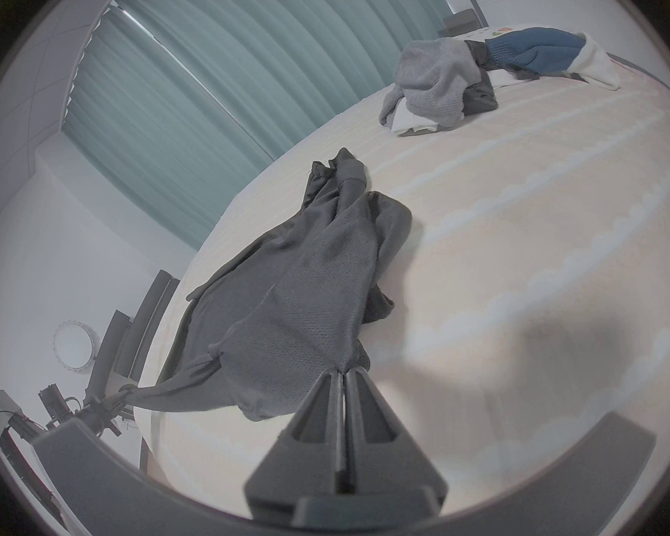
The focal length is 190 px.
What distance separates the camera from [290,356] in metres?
0.119

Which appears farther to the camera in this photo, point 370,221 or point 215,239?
point 215,239

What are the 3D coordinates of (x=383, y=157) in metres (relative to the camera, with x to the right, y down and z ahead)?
(0.071, -0.164, 0.260)

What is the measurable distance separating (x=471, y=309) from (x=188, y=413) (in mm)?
360

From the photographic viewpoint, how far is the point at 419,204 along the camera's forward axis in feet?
0.545

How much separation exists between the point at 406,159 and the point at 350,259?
0.597 ft

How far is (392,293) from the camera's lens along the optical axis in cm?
13.6

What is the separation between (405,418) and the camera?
0.086m

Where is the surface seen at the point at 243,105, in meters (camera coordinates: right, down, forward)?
(-0.654, -1.150, 1.047)

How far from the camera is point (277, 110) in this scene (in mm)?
1098

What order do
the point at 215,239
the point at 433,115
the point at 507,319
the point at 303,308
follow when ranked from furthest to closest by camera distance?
the point at 215,239, the point at 433,115, the point at 303,308, the point at 507,319

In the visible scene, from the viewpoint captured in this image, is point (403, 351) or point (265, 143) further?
point (265, 143)

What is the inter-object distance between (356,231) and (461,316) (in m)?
0.089

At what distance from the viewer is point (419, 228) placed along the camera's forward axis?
0.153 m

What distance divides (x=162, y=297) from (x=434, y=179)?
100.02 inches

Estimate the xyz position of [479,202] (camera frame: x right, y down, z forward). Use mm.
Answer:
(116, -53, 128)

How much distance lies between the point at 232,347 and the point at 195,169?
1.944 meters

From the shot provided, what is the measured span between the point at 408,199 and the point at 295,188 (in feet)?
1.027

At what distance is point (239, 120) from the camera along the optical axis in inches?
44.34

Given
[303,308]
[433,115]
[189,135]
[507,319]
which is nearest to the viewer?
[507,319]

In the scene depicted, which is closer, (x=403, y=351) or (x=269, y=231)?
(x=403, y=351)

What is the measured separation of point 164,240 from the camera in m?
1.863

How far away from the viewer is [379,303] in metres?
0.126
